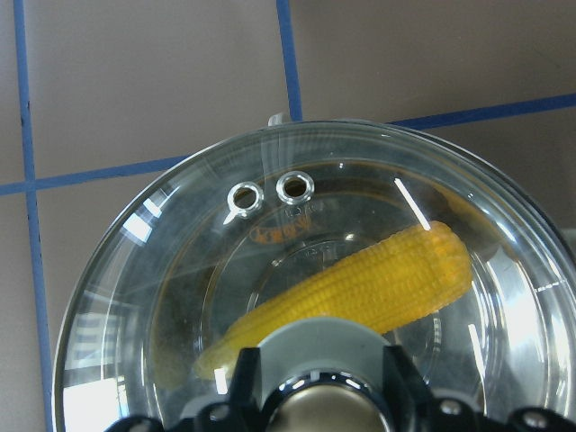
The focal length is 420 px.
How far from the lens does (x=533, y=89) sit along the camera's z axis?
1.057ft

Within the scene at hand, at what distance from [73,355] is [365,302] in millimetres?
154

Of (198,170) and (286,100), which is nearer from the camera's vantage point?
(198,170)

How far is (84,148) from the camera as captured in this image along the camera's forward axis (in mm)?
365

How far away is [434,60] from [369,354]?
267 millimetres

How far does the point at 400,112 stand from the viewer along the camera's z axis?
0.33 m

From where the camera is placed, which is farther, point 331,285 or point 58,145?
point 58,145

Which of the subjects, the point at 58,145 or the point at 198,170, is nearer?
the point at 198,170

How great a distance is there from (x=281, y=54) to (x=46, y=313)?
30.0cm

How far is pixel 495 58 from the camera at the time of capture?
0.33m

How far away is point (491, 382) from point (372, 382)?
14.2 centimetres

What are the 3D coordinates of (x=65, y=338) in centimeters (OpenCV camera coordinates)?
(-11.2, 6.2, 20.3)

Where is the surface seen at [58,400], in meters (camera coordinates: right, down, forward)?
(-0.115, 0.091, 0.201)

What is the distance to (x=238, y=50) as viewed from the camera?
0.35 metres

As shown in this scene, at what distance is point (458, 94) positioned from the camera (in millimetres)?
329

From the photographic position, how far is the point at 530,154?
1.049 feet

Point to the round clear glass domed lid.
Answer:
(171, 270)

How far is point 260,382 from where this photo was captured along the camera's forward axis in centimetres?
14.4
